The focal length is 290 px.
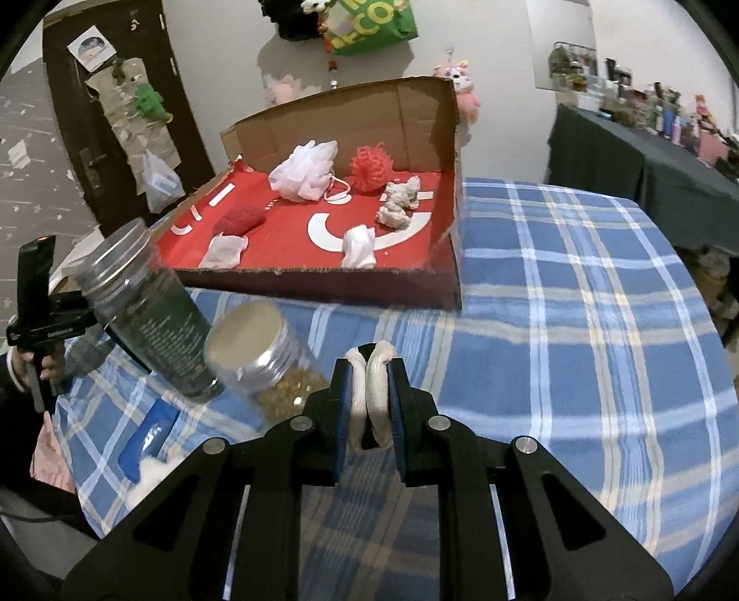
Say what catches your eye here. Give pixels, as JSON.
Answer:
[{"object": "white soft ring", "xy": [371, 392]}]

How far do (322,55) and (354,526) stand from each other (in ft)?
4.56

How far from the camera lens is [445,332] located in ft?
0.59

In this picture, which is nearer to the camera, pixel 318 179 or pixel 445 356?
pixel 445 356

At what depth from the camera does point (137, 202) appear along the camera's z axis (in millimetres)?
1019

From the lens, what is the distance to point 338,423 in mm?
80

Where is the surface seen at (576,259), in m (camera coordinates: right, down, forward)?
(0.187, -0.032, 0.204)

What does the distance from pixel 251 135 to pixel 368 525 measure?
51.5 cm

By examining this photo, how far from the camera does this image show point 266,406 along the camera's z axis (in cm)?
11.6

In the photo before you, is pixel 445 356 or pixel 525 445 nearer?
pixel 525 445

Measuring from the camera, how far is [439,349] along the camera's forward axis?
0.567 ft

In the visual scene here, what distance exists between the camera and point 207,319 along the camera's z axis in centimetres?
23.6

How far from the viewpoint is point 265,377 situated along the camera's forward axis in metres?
0.10

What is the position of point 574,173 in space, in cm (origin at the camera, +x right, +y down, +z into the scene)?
(71.1, -41.6, 72.2)

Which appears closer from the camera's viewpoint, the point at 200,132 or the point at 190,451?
the point at 190,451

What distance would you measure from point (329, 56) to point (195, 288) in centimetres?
118.1

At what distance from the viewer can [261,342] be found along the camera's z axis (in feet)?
0.34

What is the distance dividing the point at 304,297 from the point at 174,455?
0.526 feet
